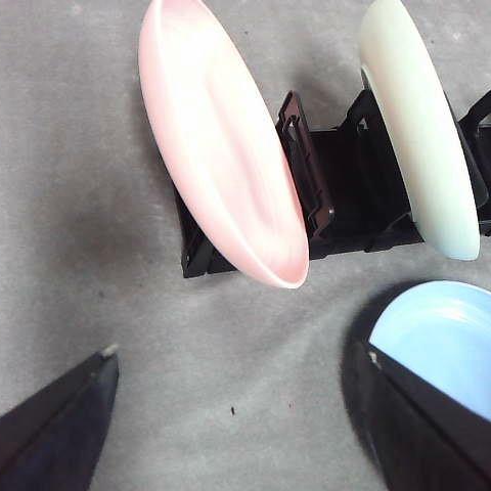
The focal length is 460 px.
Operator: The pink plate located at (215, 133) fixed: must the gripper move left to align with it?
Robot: yep
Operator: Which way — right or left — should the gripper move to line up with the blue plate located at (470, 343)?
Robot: right
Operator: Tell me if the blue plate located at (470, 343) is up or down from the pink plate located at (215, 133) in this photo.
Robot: down
